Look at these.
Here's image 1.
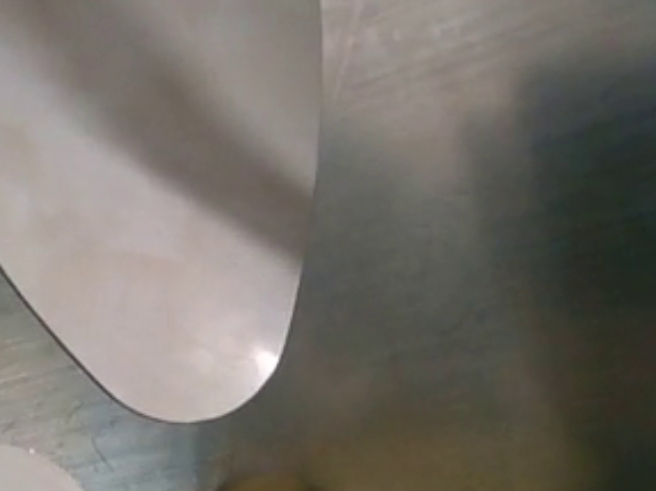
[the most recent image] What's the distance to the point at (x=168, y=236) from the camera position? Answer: Approx. 121mm.
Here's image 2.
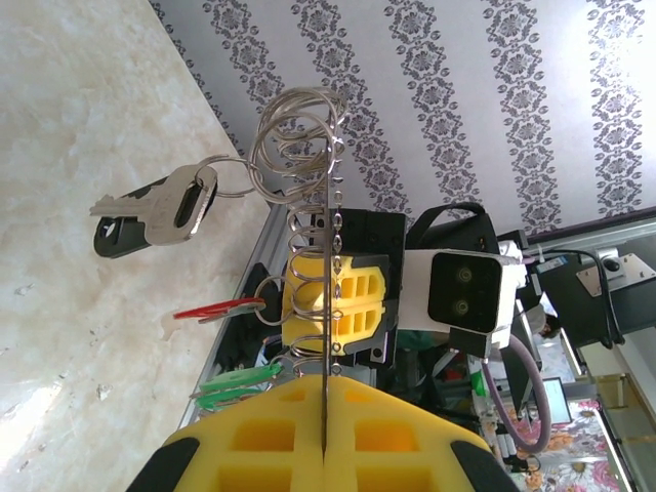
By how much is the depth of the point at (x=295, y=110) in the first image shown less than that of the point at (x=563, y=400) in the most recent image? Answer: 3065mm.
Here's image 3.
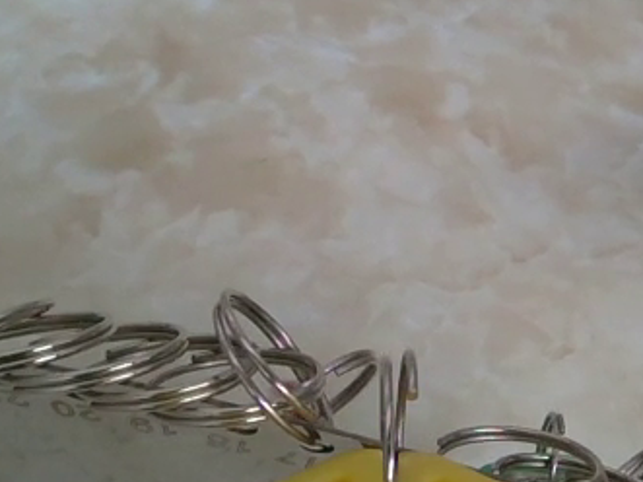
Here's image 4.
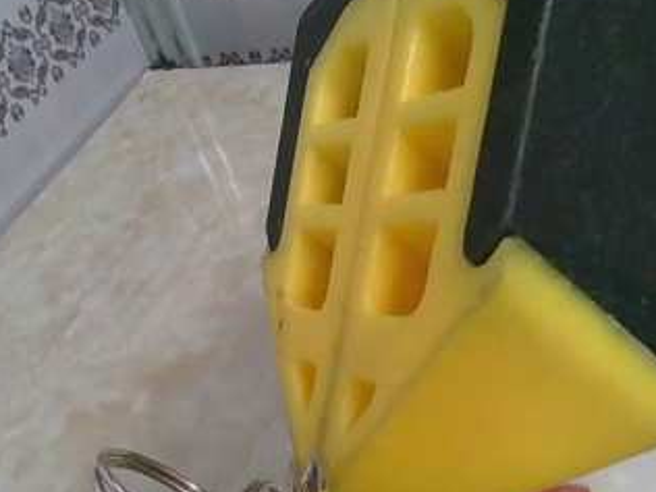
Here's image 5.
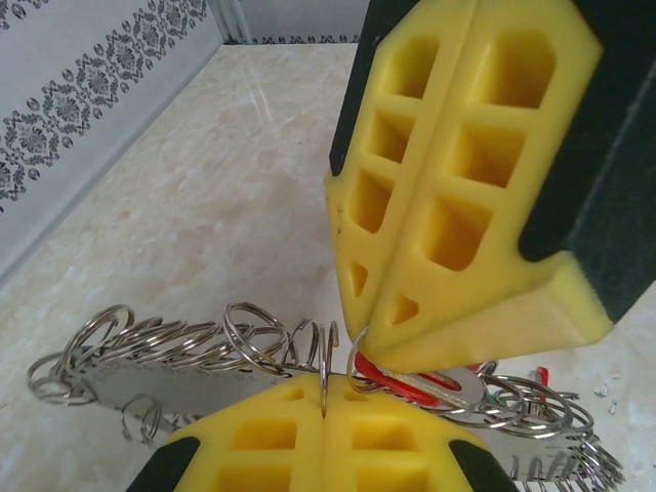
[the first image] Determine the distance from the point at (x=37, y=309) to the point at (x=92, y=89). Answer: Approx. 37mm.
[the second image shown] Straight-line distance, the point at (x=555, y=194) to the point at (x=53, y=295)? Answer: Approx. 811mm.
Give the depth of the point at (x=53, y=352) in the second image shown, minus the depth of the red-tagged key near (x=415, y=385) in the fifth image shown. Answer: 241mm.
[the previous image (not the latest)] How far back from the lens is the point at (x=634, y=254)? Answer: Approx. 80mm.
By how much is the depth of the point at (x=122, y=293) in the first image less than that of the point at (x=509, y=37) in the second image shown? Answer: 486mm.
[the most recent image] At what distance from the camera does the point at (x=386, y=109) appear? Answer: Approx. 72mm.
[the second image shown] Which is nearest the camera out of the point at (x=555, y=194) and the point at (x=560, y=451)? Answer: The point at (x=555, y=194).
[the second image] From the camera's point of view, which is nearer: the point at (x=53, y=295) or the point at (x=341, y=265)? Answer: The point at (x=341, y=265).
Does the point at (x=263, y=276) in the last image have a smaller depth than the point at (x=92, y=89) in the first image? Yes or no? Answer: No.
